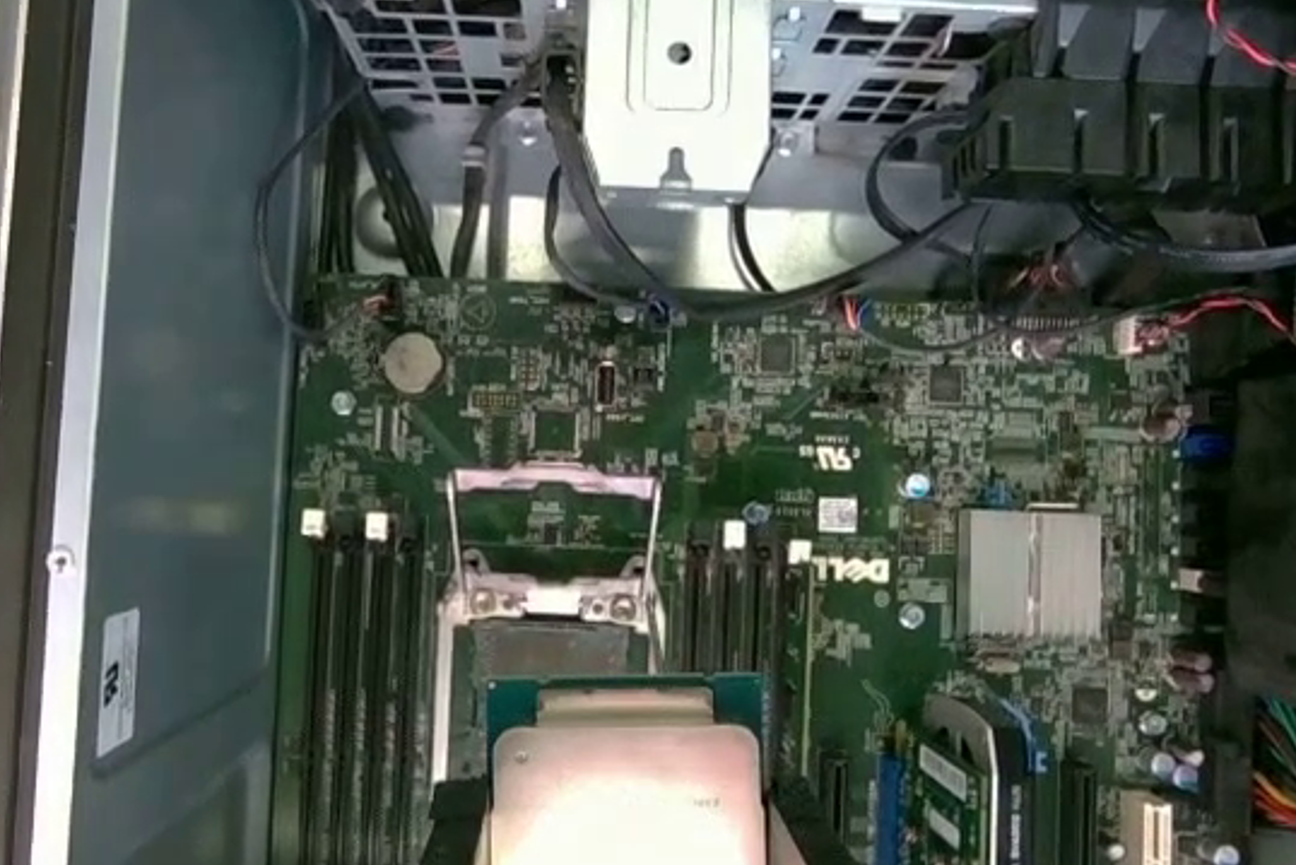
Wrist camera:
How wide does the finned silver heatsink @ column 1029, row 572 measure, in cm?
4.6
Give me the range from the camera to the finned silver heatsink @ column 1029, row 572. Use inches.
12.3
